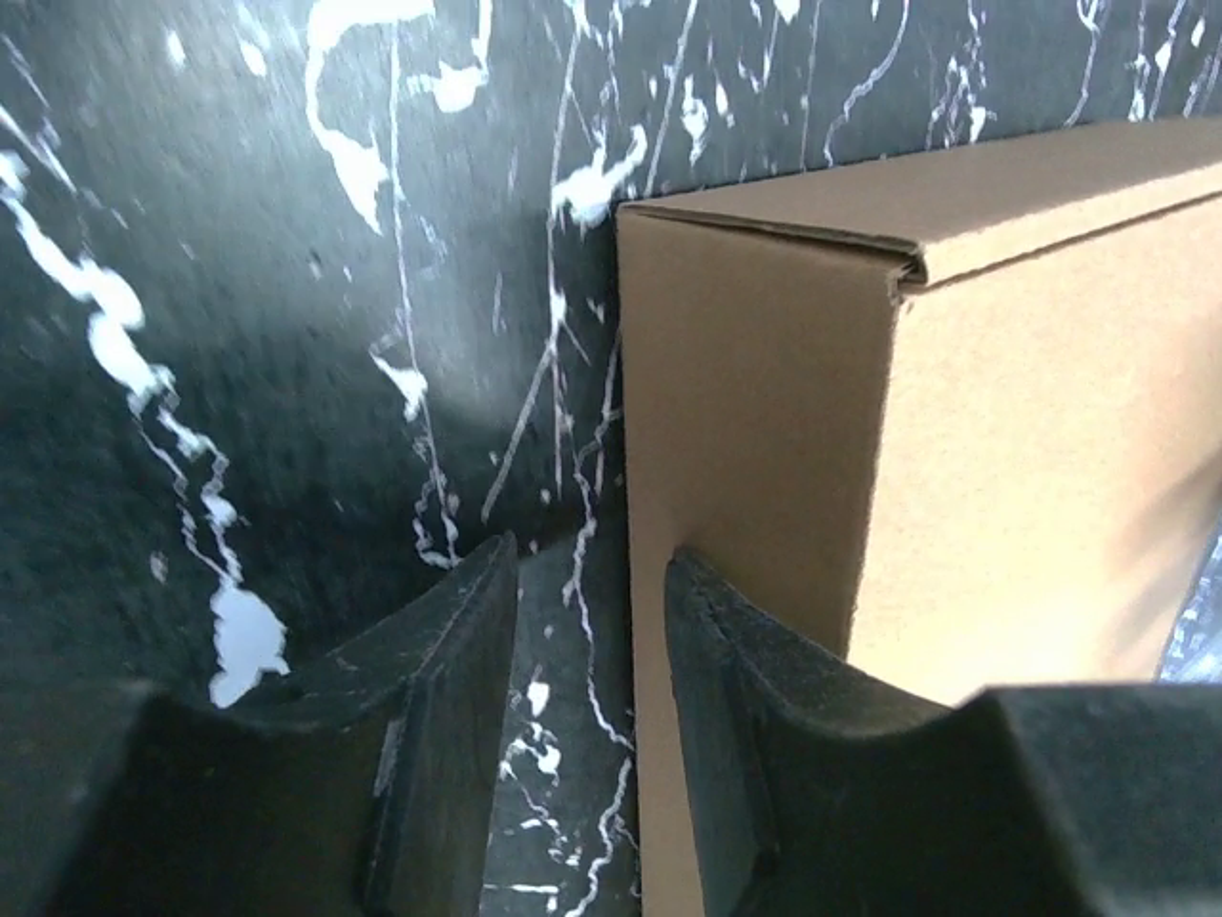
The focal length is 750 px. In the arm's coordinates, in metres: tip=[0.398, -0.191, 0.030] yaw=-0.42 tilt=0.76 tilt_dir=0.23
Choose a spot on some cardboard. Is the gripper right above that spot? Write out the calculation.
Cardboard: at (923, 381)
Where the gripper would land: (557, 536)
Error right in the image ≈ 0.015 m
Error up in the image ≈ 0.049 m
Image right, in the arm's axes = (cos(yaw), sin(yaw)) = (cos(-0.42), sin(-0.42)) = (0.913, -0.408)
Image up, in the arm's axes = (-sin(yaw), cos(yaw)) = (0.408, 0.913)
Move = error right * image right + error up * image up = 0.015 * (0.913, -0.408) + 0.049 * (0.408, 0.913) = (0.034, 0.039) m
Goal = tip + move = (0.398, -0.191) + (0.034, 0.039) = (0.432, -0.152) m
Length of the move = sqrt(0.034^2 + 0.039^2) = 0.052 m
Lined up (within 0.02 m)? 0.052 >= 0.02, so no
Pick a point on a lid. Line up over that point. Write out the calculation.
Lid: at (965, 209)
Where the gripper would land: (557, 536)
Error right in the image ≈ 0.035 m
Error up in the image ≈ 0.068 m
Image right, in the arm's axes = (cos(yaw), sin(yaw)) = (cos(-0.42), sin(-0.42)) = (0.913, -0.408)
Image up, in the arm's axes = (-sin(yaw), cos(yaw)) = (0.408, 0.913)
Move = error right * image right + error up * image up = 0.035 * (0.913, -0.408) + 0.068 * (0.408, 0.913) = (0.060, 0.048) m
Goal = tip + move = (0.398, -0.191) + (0.060, 0.048) = (0.458, -0.143) m
Length of the move = sqrt(0.060^2 + 0.048^2) = 0.077 m
Lined up to begin with (within 0.02 m)? 0.077 >= 0.02, so no
